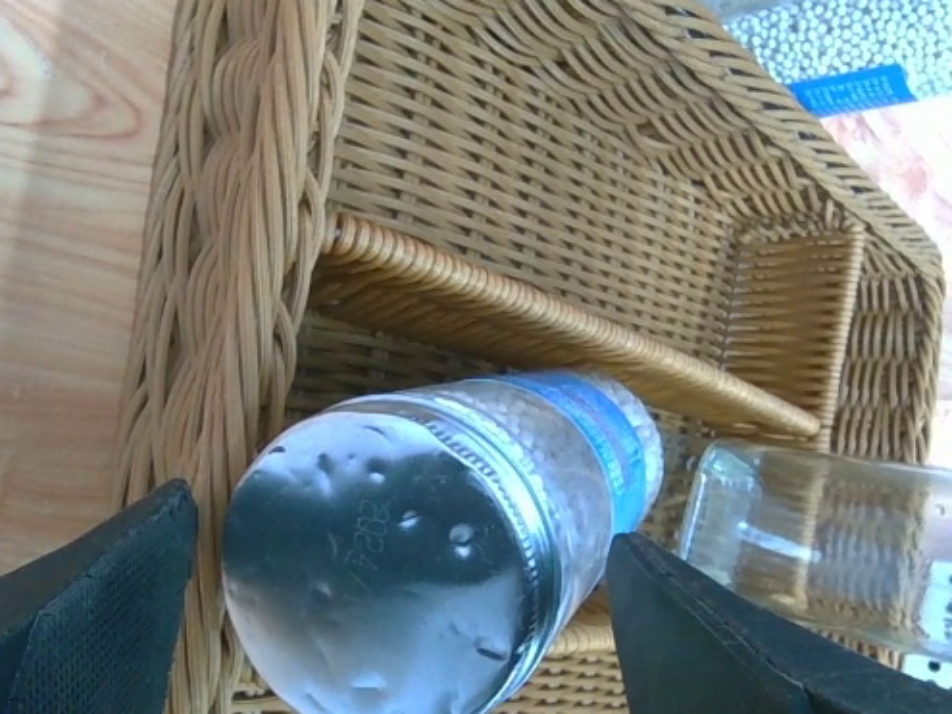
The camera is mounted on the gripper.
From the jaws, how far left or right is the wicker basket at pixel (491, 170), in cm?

Roughly 2.1 centimeters right.

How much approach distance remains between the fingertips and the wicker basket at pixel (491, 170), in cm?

Estimated 15.7 centimeters.

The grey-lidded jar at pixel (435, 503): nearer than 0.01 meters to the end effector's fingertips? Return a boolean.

False

